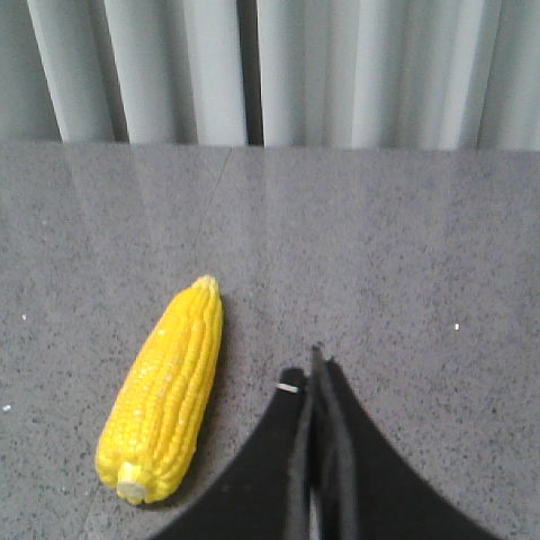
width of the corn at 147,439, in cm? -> 4.9
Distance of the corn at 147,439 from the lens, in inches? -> 11.4
